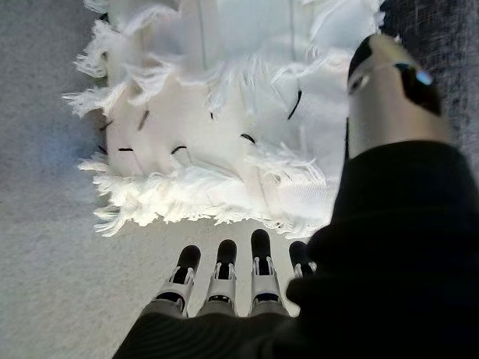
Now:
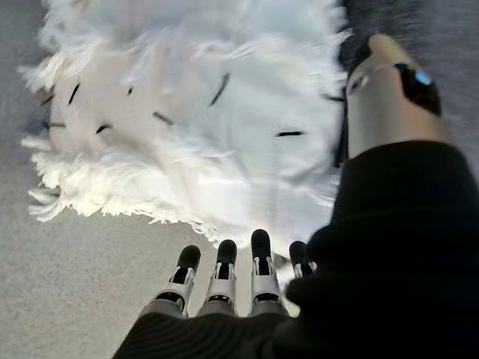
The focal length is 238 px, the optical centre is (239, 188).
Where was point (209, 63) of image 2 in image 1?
[284, 83]
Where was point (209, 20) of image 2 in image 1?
[281, 44]
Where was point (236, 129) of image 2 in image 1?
[312, 137]
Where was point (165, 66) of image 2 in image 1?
[243, 90]
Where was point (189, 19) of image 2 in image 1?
[262, 45]
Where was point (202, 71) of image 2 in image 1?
[278, 90]
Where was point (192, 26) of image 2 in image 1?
[266, 52]
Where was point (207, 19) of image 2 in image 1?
[280, 44]
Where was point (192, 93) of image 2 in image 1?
[271, 111]
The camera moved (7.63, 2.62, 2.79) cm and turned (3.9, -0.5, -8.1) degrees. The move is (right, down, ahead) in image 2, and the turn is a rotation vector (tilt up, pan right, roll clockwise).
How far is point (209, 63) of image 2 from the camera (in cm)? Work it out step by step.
Same point in image 1: (284, 83)
Lens distortion: small
Without the rotation = (284, 83) rotated by (-3.9, 0.5, 8.1) degrees = (298, 109)
Shift in x = 298 - 209 = 89 px
Pixels from centre = 298 - 239 = 59 px
Depth = (focal length * move right - pixels from centre * move ahead) / shift = (238 * 7.63 - 59 * 2.79) / 89 = (1815.94 - 164.61) / 89 = 1651.33 / 89 = 18.6 cm
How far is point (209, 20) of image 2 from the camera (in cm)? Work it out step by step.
Same point in image 1: (281, 44)
Lens distortion: small
Without the rotation = (281, 44) rotated by (-3.9, 0.5, 8.1) degrees = (300, 72)
Shift in x = 300 - 209 = 91 px
Pixels from centre = 300 - 239 = 61 px
Depth = (focal length * move right - pixels from centre * move ahead) / shift = (238 * 7.63 - 61 * 2.79) / 91 = (1815.94 - 170.19) / 91 = 1645.75 / 91 = 18.1 cm
